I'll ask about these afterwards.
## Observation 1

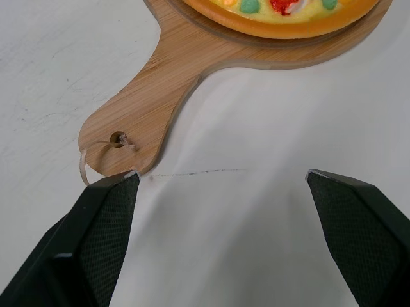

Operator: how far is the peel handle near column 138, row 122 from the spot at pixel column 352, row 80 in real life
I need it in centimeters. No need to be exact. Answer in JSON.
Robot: {"value_cm": 13}
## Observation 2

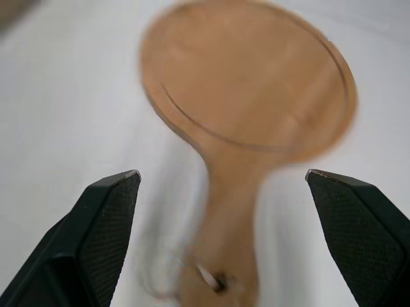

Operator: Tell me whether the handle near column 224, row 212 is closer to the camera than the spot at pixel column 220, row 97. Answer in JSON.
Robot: {"value": true}
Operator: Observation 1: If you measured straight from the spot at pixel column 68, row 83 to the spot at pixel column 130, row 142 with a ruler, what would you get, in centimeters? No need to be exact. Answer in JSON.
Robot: {"value_cm": 6}
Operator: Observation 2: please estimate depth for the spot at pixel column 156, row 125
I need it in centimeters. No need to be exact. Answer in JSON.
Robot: {"value_cm": 19}
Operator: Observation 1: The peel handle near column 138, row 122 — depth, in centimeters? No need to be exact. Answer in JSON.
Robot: {"value_cm": 14}
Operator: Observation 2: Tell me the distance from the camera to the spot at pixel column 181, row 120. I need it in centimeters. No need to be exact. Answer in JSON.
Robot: {"value_cm": 19}
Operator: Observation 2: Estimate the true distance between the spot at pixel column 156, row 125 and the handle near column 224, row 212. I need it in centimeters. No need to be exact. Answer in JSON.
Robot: {"value_cm": 8}
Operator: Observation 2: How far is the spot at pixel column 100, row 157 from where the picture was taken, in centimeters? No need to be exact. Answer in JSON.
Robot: {"value_cm": 17}
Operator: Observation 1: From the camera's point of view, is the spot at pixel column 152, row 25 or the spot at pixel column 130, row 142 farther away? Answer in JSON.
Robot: {"value": "spot at pixel column 152, row 25"}
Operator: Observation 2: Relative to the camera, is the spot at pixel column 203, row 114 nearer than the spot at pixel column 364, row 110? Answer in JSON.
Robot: {"value": true}
